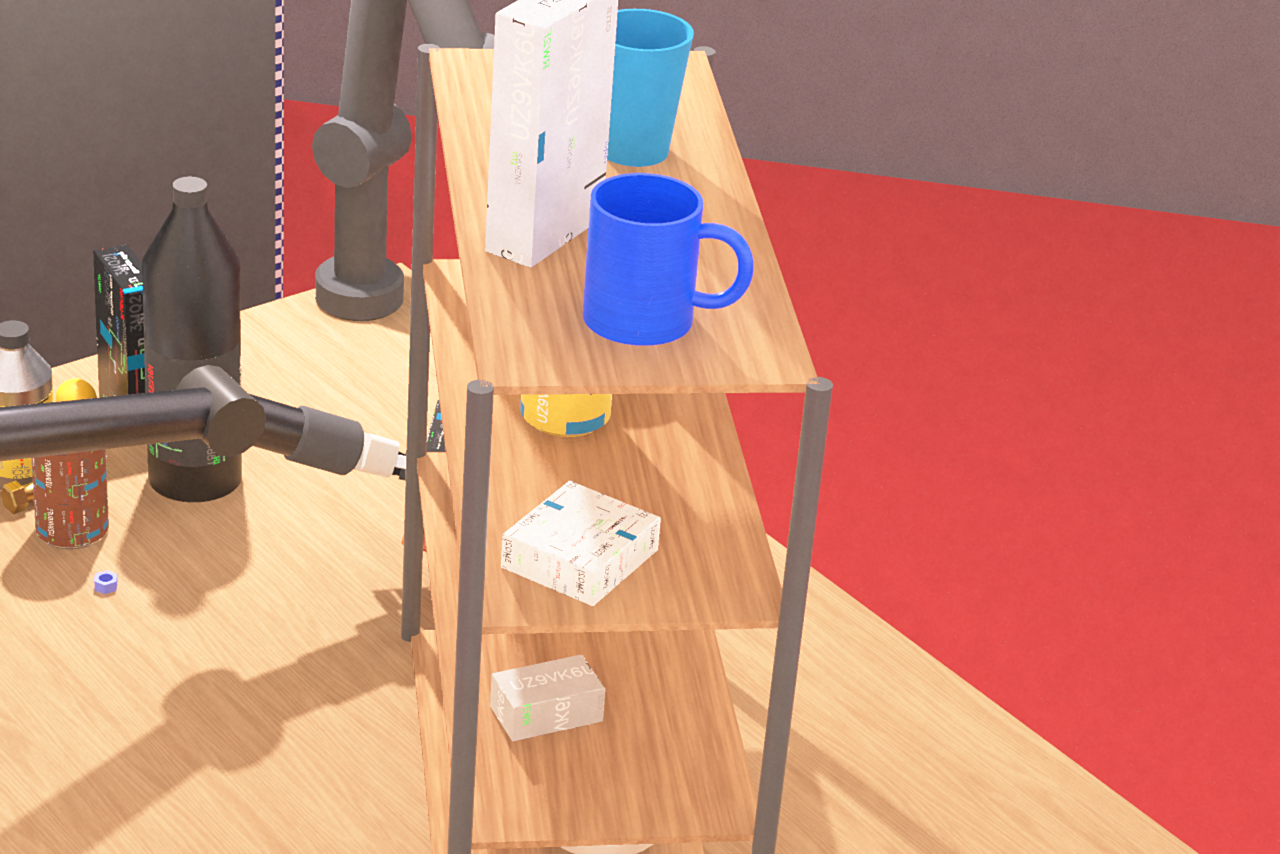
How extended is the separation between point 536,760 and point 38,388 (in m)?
0.770

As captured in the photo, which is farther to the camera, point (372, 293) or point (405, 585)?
point (372, 293)

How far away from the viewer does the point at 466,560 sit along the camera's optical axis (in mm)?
1811

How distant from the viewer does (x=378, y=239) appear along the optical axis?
2.899m

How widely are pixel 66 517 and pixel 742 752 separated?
0.767 m

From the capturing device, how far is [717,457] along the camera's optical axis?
2045 mm

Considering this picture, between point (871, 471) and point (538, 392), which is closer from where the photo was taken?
point (538, 392)

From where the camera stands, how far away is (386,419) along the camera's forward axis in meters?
2.765

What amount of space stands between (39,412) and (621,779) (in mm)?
574

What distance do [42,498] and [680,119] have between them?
766 millimetres

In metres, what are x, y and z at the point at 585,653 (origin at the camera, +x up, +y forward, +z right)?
(-0.173, 2.143, -0.042)

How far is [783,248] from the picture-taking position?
487.1 centimetres

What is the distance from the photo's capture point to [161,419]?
7.588 ft

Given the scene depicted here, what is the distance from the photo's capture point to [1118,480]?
4.310 metres

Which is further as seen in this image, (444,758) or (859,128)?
(859,128)

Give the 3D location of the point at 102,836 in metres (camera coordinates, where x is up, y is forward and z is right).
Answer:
(-0.324, 2.216, -0.425)

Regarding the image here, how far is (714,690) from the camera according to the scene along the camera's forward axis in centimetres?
211.5

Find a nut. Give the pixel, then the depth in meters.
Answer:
(105, 582), 2.486 meters
